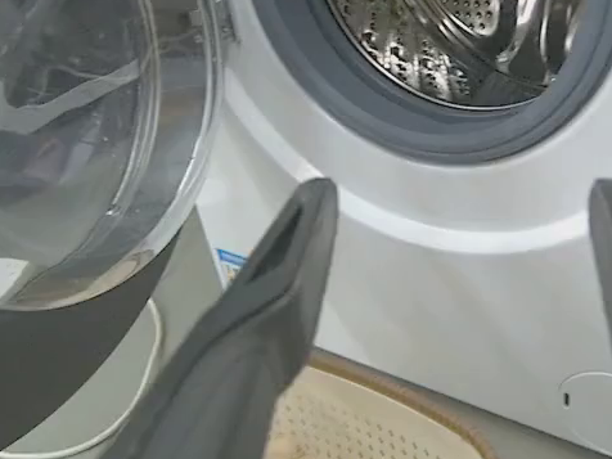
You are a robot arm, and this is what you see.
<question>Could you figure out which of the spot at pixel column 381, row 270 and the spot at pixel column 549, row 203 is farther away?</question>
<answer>The spot at pixel column 381, row 270</answer>
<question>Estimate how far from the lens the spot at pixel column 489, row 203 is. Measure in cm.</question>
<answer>Roughly 52.0 cm</answer>
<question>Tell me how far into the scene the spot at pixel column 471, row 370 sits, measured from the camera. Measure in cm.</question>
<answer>Roughly 63.5 cm</answer>
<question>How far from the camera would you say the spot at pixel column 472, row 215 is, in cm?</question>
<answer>Roughly 53.8 cm</answer>
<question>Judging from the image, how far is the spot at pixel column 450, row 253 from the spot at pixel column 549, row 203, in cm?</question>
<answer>Roughly 11.1 cm</answer>
